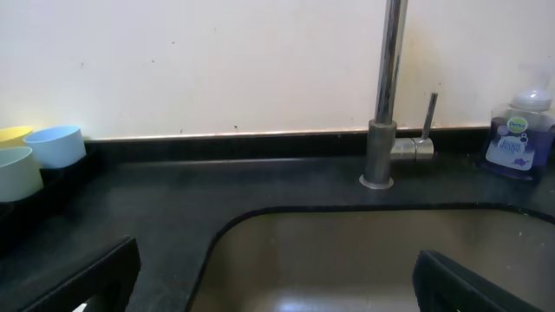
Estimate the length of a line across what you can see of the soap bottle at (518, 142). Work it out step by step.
Physical size ≈ 12.7 cm
Edges: (509, 176), (533, 88)
Size in pixels = √((533 - 509)² + (176 - 88)²) = 91 px
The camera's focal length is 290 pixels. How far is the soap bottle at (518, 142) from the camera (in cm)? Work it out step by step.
Depth = focal length × physical size / size in pixels = 290 × 12.7 / 91 = 40.5 cm
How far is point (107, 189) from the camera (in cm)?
45.0
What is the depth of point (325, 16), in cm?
42.0
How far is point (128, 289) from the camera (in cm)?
9.3
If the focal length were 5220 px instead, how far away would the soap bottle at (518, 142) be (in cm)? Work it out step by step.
Depth = focal length × physical size / size in pixels = 5220 × 12.7 / 91 = 728.5 cm
